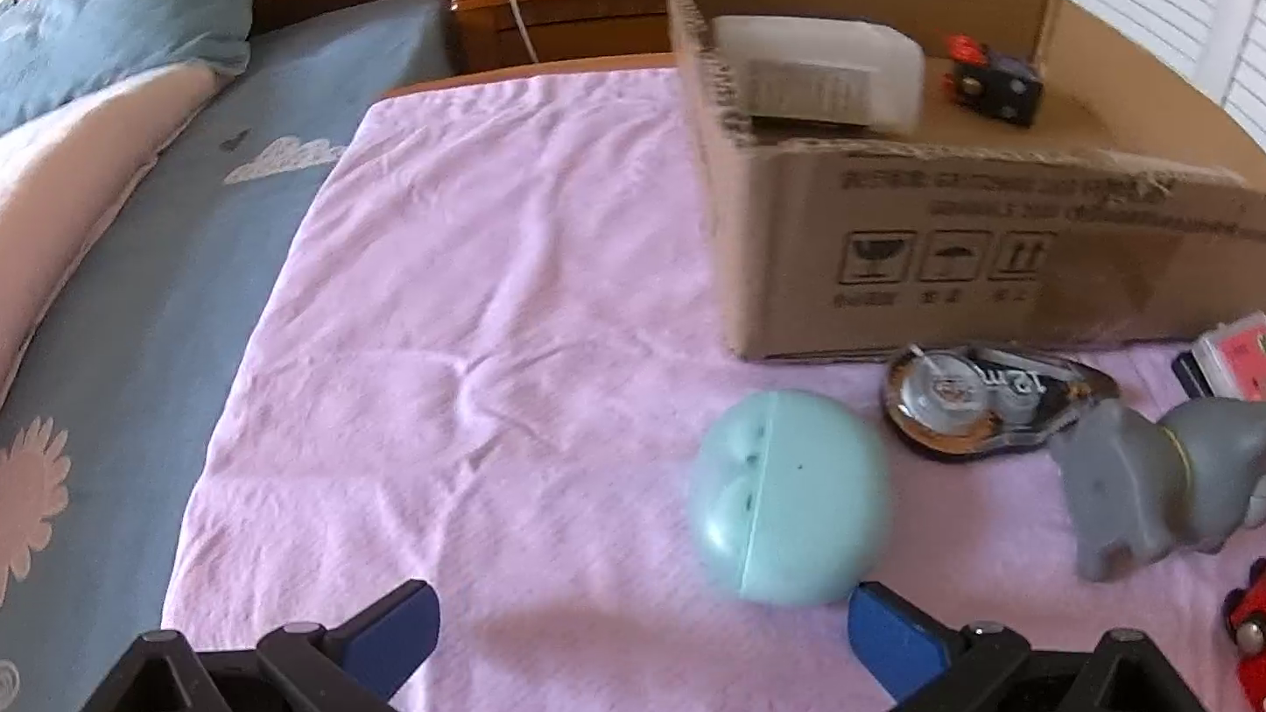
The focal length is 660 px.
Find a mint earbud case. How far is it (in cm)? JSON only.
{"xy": [791, 496], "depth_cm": 13.5}
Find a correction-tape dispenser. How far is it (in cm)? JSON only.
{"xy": [984, 403], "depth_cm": 17.2}
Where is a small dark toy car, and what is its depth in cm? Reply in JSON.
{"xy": [997, 82], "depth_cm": 25.6}
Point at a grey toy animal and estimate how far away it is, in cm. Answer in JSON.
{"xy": [1167, 477], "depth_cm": 12.4}
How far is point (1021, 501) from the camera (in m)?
0.165
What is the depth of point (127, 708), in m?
0.061
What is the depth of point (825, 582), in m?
0.133
